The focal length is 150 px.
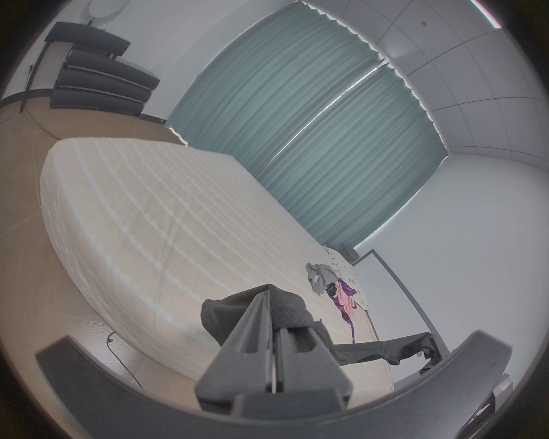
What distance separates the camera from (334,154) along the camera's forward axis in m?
1.631

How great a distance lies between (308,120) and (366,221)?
1.529 metres

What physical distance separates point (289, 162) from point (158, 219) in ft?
5.353

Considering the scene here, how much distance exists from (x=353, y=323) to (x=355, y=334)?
0.325 ft

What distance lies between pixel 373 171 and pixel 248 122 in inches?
66.90

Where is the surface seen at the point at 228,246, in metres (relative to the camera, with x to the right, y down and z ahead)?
(-0.158, 0.095, 0.498)

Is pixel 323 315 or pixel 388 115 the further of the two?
pixel 388 115

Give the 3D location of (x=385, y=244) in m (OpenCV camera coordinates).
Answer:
(1.389, 0.308, 1.571)

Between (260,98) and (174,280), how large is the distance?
6.627 feet

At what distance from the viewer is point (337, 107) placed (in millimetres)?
1425

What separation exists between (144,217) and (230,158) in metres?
1.202

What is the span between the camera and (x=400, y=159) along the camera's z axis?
151.0 cm

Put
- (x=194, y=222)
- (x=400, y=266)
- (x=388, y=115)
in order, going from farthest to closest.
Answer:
1. (x=388, y=115)
2. (x=400, y=266)
3. (x=194, y=222)

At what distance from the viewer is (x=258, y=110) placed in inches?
61.06

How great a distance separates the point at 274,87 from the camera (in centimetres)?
142.7

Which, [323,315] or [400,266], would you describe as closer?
[323,315]

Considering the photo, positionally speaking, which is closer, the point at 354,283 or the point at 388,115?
the point at 354,283

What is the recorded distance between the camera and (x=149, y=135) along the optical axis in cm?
121.3

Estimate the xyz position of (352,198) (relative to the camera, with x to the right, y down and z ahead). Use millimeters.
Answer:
(1028, -278, 1789)

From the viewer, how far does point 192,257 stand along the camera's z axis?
0.357 meters

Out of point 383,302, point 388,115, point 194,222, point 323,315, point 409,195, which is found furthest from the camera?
point 409,195

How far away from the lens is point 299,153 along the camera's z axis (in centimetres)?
168.1

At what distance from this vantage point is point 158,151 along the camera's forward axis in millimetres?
517
